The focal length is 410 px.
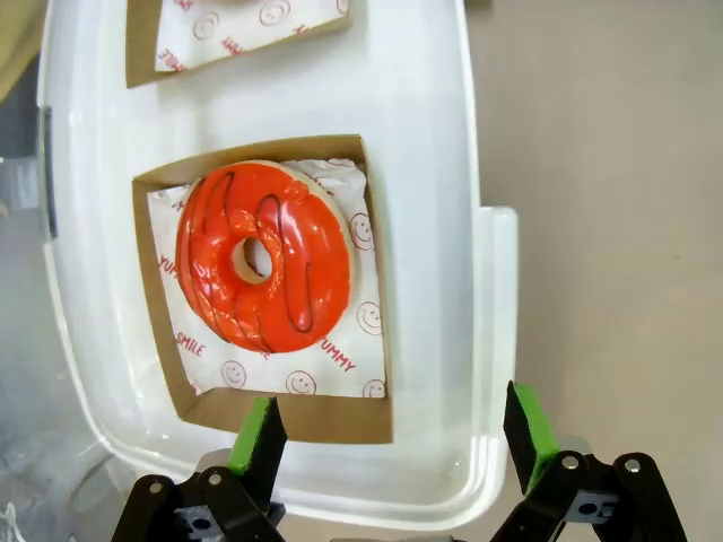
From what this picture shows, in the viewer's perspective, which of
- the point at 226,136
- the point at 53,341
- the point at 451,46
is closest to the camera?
the point at 451,46

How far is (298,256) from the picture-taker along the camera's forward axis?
171 millimetres

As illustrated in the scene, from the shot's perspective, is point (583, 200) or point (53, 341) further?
point (53, 341)

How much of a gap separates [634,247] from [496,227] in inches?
3.15

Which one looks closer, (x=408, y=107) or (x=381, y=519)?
(x=408, y=107)

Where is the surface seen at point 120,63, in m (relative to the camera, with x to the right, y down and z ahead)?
(-0.165, -0.151, 0.204)

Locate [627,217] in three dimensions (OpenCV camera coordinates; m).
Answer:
(0.126, -0.037, 0.170)

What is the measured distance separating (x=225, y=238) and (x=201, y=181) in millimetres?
31

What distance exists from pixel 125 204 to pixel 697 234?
0.337 metres

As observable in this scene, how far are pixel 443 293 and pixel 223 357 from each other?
13.6 centimetres

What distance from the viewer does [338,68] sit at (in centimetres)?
17.8

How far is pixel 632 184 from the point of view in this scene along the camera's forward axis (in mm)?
166

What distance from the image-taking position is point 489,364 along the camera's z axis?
0.583ft

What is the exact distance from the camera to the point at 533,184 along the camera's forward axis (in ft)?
0.583

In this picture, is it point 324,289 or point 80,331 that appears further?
point 80,331

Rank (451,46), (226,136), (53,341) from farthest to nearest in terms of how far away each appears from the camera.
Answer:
1. (53,341)
2. (226,136)
3. (451,46)

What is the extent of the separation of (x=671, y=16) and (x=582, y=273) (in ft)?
0.506

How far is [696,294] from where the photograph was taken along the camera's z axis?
169 mm

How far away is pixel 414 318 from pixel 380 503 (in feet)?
0.370

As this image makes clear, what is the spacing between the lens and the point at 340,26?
6.41 inches

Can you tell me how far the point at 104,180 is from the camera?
230mm

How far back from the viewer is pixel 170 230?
0.208m

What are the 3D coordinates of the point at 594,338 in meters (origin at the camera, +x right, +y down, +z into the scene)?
(0.116, 0.024, 0.189)
